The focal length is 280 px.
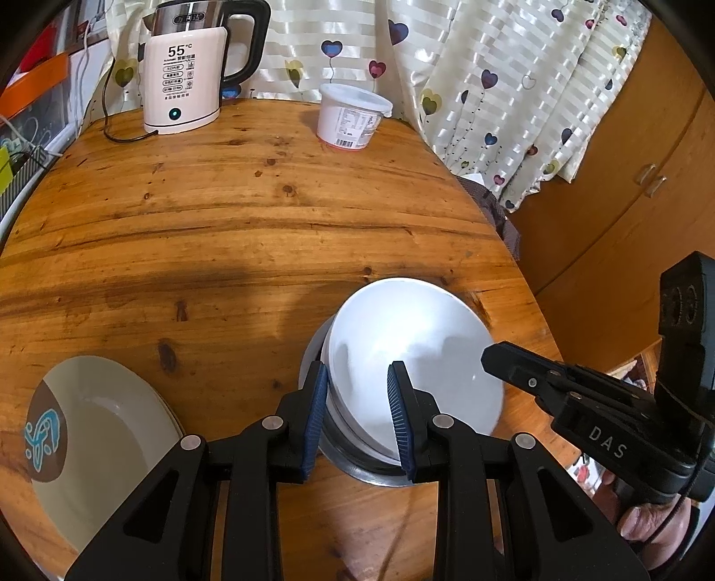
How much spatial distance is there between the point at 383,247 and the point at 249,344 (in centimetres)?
17.3

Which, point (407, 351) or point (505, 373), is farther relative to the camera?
point (407, 351)

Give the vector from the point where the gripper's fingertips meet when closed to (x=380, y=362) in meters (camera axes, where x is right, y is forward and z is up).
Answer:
(0.016, 0.036, -0.004)

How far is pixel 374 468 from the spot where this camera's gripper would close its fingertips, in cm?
6.0

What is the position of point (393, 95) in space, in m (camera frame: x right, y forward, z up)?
(0.094, 0.531, 0.498)

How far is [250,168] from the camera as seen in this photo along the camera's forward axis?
30.1cm

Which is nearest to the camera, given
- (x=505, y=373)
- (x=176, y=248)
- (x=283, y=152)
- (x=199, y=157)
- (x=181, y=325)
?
(x=505, y=373)

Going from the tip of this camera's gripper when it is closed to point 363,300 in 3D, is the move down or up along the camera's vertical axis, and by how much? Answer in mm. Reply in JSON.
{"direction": "up", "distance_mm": 34}

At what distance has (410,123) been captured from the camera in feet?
1.830

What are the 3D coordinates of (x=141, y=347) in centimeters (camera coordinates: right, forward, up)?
(-16.3, 16.1, -3.6)

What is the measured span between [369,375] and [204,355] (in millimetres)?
121

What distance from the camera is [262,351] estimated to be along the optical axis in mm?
194

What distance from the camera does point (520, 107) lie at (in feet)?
1.920

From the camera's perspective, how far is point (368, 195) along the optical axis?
33.7cm

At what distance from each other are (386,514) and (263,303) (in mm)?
191

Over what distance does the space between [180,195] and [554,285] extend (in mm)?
1099

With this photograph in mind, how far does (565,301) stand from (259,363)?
1.028 meters

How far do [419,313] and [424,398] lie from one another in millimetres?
93

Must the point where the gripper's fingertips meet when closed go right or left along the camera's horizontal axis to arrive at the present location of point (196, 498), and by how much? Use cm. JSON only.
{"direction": "left", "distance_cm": 3.9}

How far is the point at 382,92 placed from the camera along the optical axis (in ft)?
1.771

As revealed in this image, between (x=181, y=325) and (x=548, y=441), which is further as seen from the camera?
(x=548, y=441)

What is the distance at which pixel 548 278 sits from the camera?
84.5 centimetres

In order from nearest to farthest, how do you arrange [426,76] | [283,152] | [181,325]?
[181,325]
[283,152]
[426,76]

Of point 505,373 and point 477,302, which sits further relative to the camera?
point 477,302

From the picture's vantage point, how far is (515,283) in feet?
1.121

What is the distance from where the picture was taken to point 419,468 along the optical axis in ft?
0.211

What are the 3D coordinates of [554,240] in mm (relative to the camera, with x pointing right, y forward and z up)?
(726, 793, 214)
